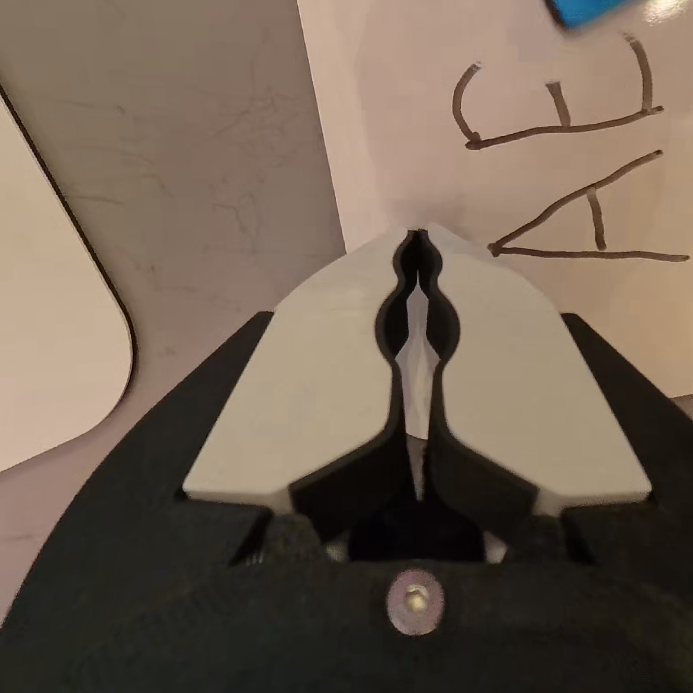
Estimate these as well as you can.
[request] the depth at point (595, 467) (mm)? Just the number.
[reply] 65
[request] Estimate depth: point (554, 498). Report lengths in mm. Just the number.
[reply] 63
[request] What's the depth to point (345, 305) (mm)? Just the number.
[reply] 97
